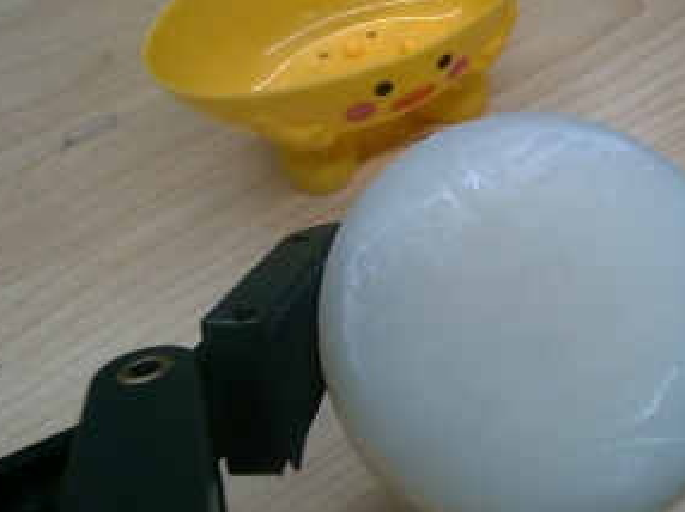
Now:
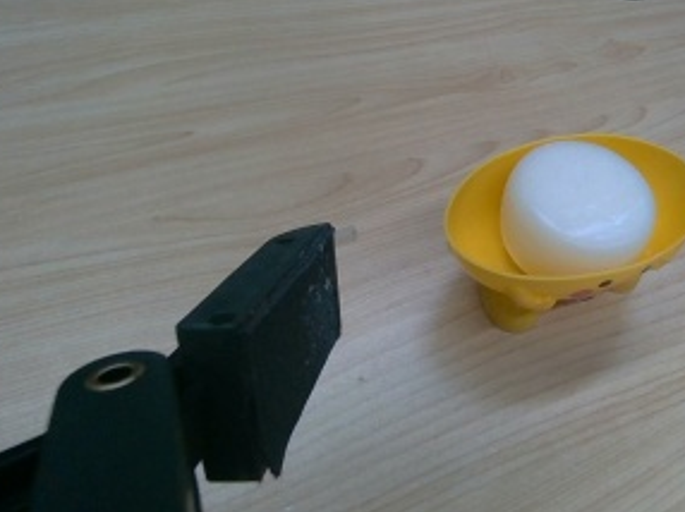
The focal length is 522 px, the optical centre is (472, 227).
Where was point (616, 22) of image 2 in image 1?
out of view
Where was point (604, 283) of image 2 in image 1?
[382, 88]
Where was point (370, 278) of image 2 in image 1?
[134, 168]
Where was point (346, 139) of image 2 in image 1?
[107, 14]
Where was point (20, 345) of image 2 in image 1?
out of view
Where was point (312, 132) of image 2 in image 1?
[62, 13]
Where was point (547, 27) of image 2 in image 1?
out of view
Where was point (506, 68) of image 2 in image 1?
out of view
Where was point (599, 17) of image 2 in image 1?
out of view
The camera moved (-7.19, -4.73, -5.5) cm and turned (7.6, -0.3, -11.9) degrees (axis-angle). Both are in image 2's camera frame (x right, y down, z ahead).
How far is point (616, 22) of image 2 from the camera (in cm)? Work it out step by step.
Same point in image 1: out of view, so can't triangulate
Depth by eye ≈ 42.9 cm
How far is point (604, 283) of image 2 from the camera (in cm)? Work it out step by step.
Same point in image 1: (382, 88)
Lens distortion: small
Without the rotation = (382, 88) rotated by (-7.6, 0.3, 11.9) degrees = (410, 145)
Shift in x = 410 - 604 = -194 px
Pixels from centre = 410 - 472 = -62 px
Depth = (focal length * move right - pixels from centre * move ahead) / shift = (522 * (-7.19) - (-62) * (-5.5)) / (-194) = (-3753.18 - 341) / (-194) = -4094.18 / (-194) = 21.1 cm
